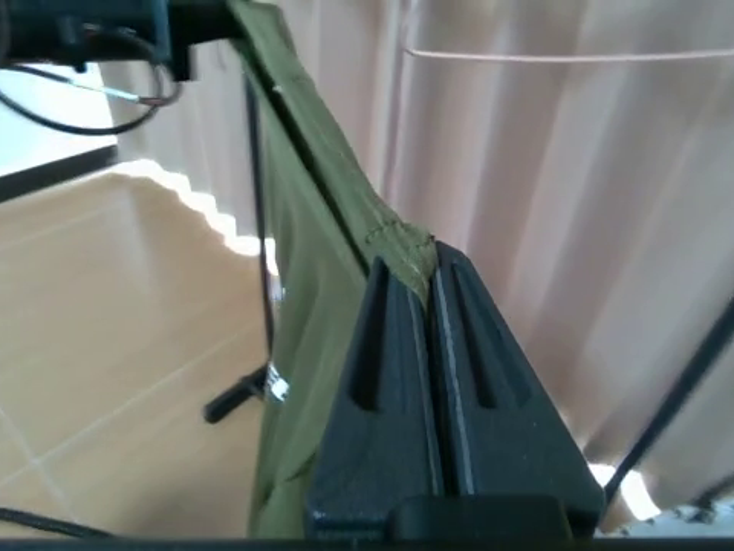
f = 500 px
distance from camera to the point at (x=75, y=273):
1.42 m.
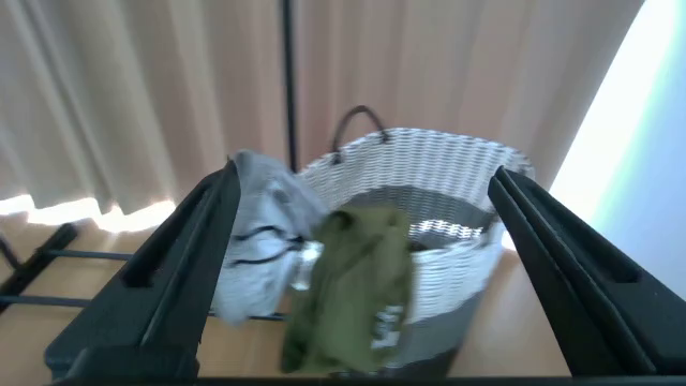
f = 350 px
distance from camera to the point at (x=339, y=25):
0.79 m.
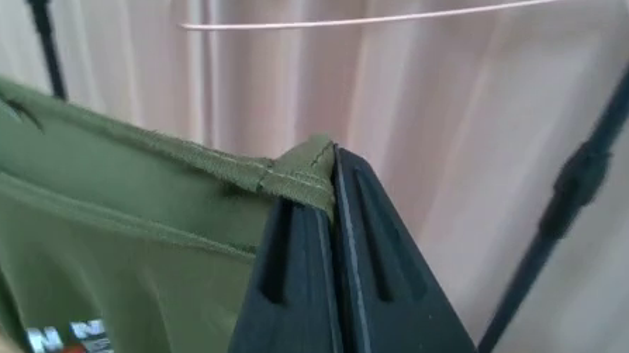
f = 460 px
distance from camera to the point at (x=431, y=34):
0.66 m.
